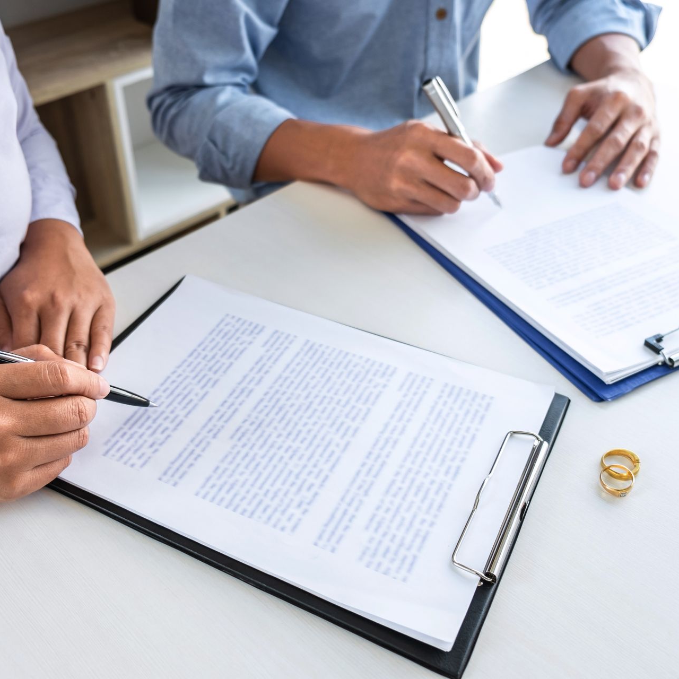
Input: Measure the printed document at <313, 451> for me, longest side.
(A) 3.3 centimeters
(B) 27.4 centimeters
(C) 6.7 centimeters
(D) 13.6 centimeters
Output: (B)
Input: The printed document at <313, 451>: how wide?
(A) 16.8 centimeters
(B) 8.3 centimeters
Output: (A)
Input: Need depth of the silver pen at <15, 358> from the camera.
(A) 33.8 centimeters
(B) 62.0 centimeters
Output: (B)
